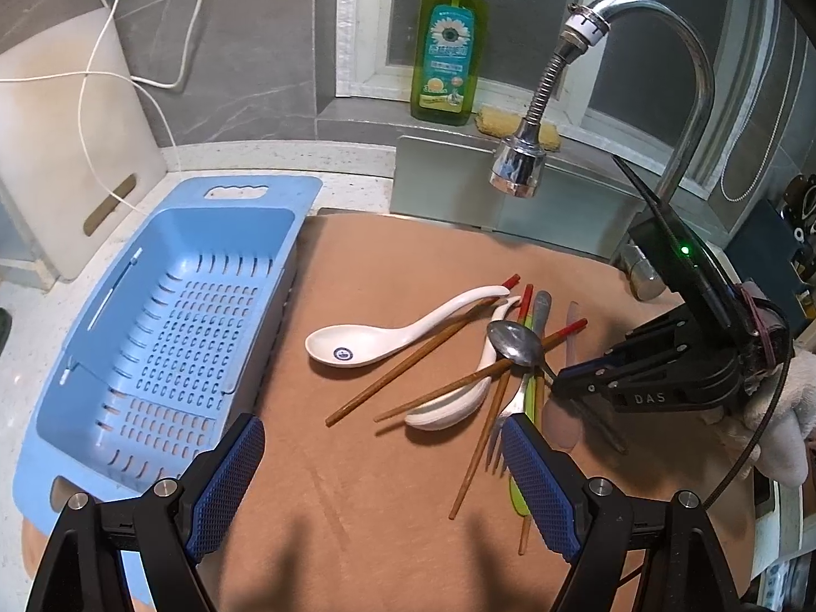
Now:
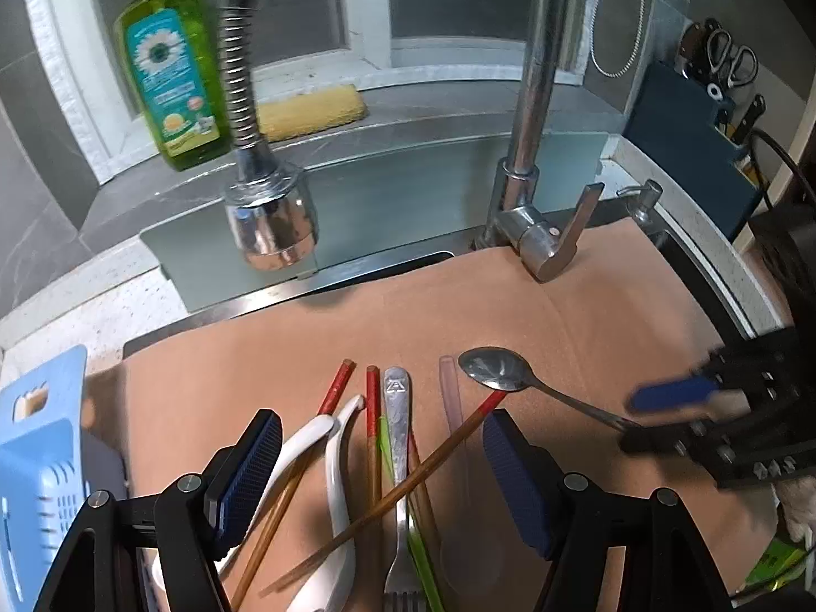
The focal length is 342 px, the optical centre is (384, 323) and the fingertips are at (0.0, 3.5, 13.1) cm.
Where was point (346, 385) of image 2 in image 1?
[513, 286]
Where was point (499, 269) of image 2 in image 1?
[615, 279]
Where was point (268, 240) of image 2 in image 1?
[514, 176]
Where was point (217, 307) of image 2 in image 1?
[414, 218]
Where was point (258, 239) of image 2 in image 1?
[514, 175]
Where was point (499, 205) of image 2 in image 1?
[626, 242]
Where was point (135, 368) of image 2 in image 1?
[337, 221]
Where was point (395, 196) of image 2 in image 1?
[566, 207]
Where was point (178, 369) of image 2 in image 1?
[381, 235]
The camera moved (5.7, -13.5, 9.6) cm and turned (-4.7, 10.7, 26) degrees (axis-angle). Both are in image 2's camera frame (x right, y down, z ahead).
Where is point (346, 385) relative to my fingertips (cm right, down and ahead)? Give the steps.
Same point in image 1: (513, 286)
Lens distortion: small
Corrected for the turn = (513, 286) rotated by (4.7, -10.7, -26) degrees = (414, 223)
Shift in y = 223 - 385 = -162 px
Pixels from centre = 223 - 323 = -100 px
Depth = (focal length * move down - pixels from centre * move ahead) / shift = (342 * (-13.5) - (-100) * 9.6) / (-162) = (-4617 - (-960)) / (-162) = -3657 / (-162) = 22.6 cm
Right of the camera = (x - centre x) * depth / focal length = (346 - 384) * 22.6 / 342 = -2.5 cm
Down from the camera = (y - centre y) * depth / focal length = (385 - 323) * 22.6 / 342 = 4.1 cm
From the fingertips = (right, down, depth) - fingertips = (-2.5, 4.1, 22.6) - (0.0, 3.5, 13.1) = (-2.5, 0.6, 9.5) cm
Between the fingers? no
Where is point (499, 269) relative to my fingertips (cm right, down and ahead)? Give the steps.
Same point in image 1: (615, 279)
Lens distortion: too large to triangulate
Depth by eye ≈ 27.1 cm
Right of the camera ≈ 9.5 cm
Down from the camera ≈ -4.5 cm
From the fingertips = (right, down, depth) - fingertips = (9.5, -4.5, 27.1) - (0.0, 3.5, 13.1) = (9.5, -8.0, 14.0) cm
Between the fingers? no
